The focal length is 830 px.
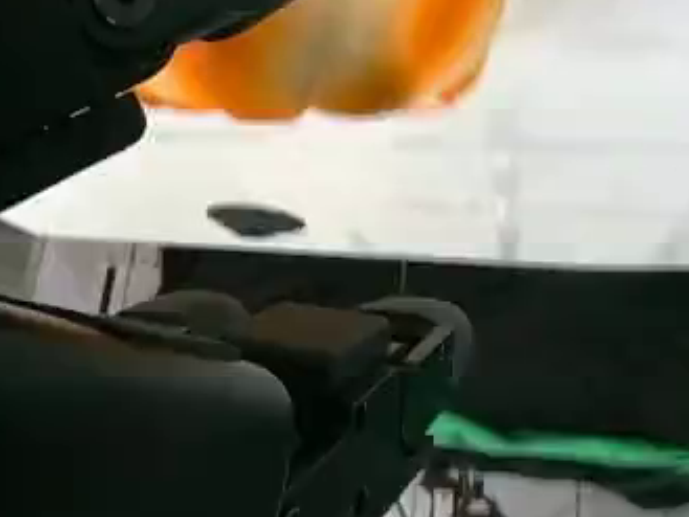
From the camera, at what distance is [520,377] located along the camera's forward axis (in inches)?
32.05

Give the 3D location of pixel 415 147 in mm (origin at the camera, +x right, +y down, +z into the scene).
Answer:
(30, -48, 352)

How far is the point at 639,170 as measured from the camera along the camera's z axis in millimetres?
348

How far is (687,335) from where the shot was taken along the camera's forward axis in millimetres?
783

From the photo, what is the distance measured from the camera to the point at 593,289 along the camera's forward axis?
0.809 meters

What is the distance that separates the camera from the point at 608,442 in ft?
2.586

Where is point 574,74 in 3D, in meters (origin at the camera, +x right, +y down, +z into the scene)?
(0.076, -0.061, 0.269)

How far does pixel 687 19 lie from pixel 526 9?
0.045 m

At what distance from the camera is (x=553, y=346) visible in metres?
0.811

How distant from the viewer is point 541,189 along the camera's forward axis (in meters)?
0.385

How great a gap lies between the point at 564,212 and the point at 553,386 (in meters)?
0.427

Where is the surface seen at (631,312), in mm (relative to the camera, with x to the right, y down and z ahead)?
(271, 50, 797)

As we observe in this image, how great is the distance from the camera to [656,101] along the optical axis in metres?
0.282

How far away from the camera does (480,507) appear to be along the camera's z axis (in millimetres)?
1336
